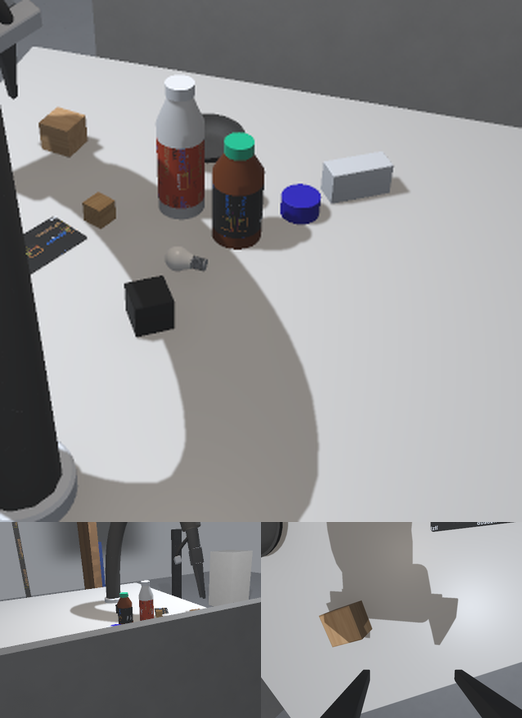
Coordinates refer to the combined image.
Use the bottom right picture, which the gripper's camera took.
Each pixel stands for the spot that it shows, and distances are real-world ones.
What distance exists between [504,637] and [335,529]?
22.5cm

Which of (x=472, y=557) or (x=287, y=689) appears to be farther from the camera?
(x=287, y=689)

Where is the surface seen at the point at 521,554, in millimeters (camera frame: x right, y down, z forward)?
(125, -63, 161)

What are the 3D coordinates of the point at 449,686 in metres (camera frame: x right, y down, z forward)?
(0.350, 0.405, 1.008)

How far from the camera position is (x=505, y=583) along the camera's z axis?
0.558ft

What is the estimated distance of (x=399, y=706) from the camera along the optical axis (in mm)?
1122

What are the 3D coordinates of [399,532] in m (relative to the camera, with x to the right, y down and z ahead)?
(0.008, -0.093, 0.177)

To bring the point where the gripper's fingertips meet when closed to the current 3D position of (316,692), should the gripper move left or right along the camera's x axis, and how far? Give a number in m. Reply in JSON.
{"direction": "left", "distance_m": 0.137}

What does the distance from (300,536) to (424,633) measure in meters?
0.19

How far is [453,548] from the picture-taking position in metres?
0.17

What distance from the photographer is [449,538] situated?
0.17 metres

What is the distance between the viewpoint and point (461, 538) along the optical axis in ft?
0.55

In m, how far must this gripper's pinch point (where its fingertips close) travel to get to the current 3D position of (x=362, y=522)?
0.17

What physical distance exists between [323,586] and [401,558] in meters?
0.10

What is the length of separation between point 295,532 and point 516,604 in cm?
26.2

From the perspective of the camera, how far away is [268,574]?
8.78 inches

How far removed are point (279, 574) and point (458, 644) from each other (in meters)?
0.24

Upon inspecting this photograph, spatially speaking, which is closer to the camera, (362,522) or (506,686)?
(362,522)

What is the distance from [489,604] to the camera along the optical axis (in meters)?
0.18

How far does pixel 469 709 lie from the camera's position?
1022mm

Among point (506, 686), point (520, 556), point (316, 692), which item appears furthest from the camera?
point (506, 686)

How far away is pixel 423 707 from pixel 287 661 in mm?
1039

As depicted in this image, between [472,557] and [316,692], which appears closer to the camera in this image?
[472,557]

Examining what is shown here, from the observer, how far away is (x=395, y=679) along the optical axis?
227 millimetres

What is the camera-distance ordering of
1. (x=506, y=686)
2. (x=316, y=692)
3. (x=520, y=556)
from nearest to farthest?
(x=520, y=556), (x=316, y=692), (x=506, y=686)

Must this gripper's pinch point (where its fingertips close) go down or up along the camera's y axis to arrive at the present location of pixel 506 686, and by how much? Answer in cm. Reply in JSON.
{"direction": "down", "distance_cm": 32.7}

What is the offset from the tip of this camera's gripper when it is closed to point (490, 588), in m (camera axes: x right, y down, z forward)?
(0.085, -0.082, 0.025)
